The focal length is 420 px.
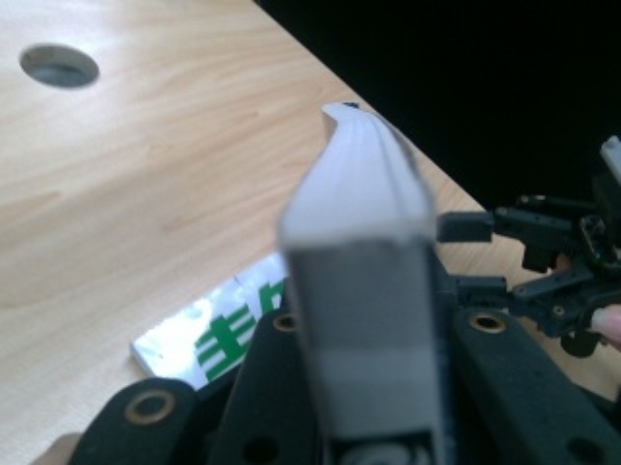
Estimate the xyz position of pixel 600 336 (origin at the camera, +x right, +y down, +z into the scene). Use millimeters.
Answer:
(195, 70, 277)

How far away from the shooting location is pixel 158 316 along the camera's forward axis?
9.16 inches

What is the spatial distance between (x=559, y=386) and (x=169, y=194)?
0.861 feet

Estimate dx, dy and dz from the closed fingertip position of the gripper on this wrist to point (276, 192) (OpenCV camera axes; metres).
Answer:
(-0.038, -0.038, 0.209)

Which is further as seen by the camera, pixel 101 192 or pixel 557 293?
pixel 101 192

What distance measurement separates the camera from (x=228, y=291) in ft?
0.779

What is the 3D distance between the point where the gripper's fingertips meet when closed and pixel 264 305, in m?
0.139

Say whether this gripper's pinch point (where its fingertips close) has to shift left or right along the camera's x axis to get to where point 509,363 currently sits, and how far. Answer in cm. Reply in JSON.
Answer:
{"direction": "right", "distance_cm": 1.9}

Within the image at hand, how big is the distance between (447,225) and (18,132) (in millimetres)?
290

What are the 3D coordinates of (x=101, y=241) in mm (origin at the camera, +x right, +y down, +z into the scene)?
(-120, 5, 245)

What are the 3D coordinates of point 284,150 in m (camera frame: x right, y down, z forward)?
(-0.022, -0.069, 0.355)

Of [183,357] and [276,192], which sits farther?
[276,192]

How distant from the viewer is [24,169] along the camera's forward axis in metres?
0.252

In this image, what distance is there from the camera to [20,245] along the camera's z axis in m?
0.226

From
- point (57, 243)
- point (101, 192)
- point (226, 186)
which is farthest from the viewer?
point (226, 186)

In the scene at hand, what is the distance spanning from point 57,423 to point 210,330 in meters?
0.077

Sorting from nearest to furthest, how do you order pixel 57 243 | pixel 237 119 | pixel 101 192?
pixel 57 243 → pixel 101 192 → pixel 237 119

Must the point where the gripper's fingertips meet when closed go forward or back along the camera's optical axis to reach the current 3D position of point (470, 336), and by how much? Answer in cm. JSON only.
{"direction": "back", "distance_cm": 4.0}

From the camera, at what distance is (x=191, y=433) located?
0.062 m

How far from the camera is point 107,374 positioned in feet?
0.678

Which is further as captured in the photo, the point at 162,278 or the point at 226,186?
the point at 226,186

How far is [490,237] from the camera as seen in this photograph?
0.301 m

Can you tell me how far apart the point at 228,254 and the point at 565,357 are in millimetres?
290

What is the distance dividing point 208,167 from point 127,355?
14.6 centimetres

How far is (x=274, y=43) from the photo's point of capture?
44.8 cm

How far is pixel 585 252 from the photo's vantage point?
25.8cm

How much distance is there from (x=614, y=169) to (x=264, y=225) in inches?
8.53
